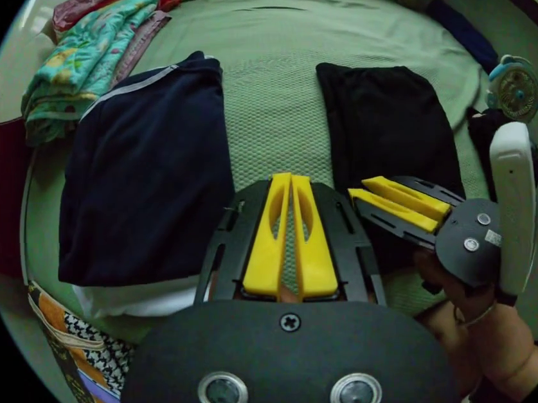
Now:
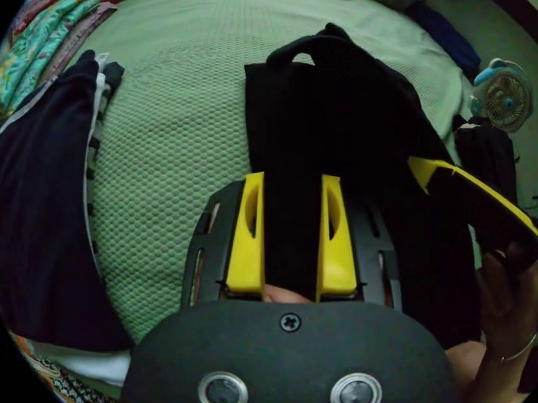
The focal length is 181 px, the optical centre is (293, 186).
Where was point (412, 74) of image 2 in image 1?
[432, 76]
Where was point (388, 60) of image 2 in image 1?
[412, 65]
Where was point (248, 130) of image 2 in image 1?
[329, 116]
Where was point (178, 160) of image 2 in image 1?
[289, 132]
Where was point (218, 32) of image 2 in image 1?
[287, 46]
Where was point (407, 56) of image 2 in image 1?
[429, 59]
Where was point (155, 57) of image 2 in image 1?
[244, 63]
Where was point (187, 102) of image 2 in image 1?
[285, 97]
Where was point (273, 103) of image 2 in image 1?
[341, 101]
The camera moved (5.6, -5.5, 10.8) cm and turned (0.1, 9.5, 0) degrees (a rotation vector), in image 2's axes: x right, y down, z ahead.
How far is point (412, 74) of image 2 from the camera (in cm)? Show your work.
Same point in image 1: (432, 76)
Lens distortion: too large to triangulate
Estimated depth ≈ 32.4 cm
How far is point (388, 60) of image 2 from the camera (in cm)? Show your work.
Same point in image 1: (412, 65)
Lens distortion: too large to triangulate
Estimated depth ≈ 31.2 cm
